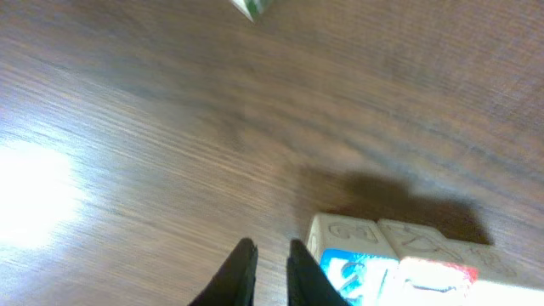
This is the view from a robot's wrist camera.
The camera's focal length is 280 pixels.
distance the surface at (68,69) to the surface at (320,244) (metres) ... 0.12
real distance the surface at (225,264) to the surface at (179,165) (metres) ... 0.06
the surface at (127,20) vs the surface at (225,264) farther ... surface at (127,20)
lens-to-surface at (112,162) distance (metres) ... 0.12
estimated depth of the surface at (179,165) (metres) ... 0.12
